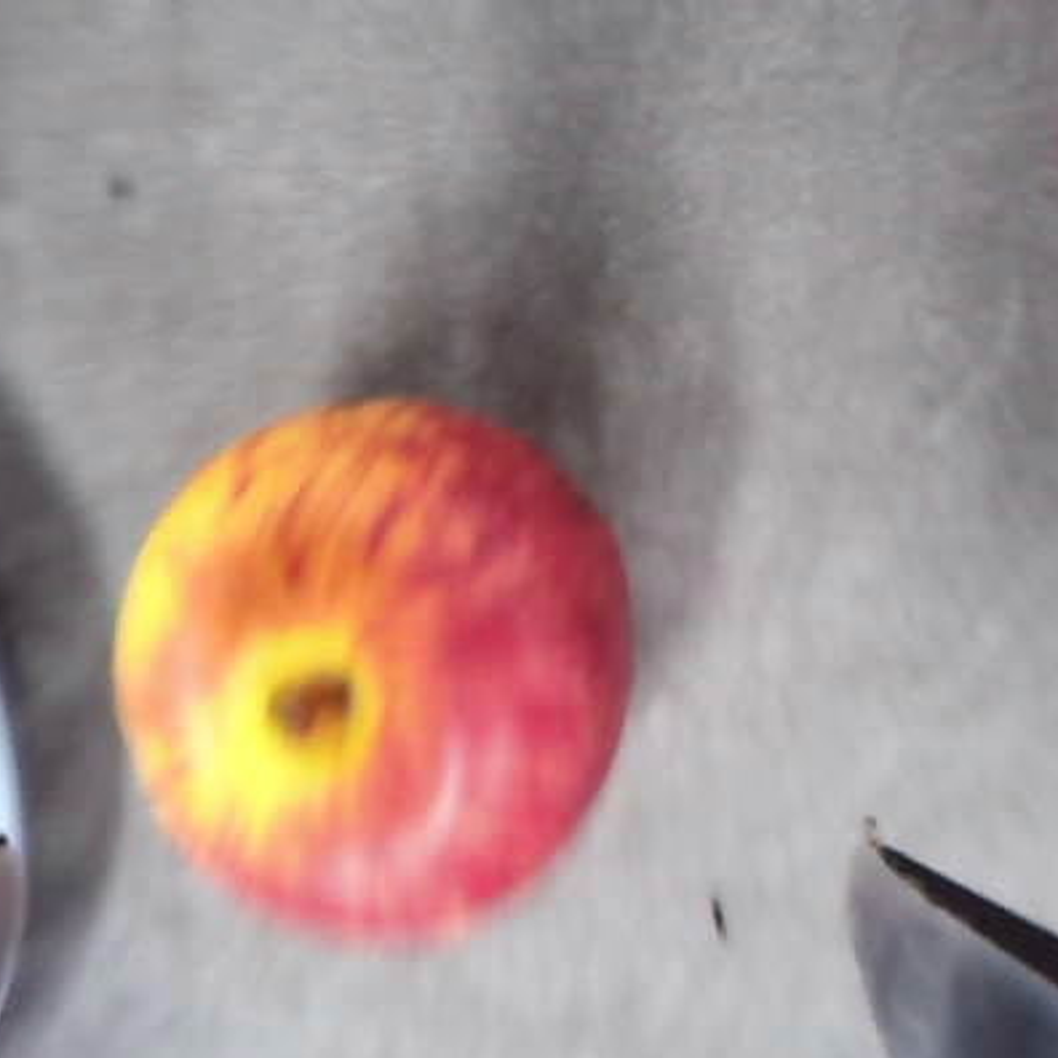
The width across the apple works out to 6.9 cm.
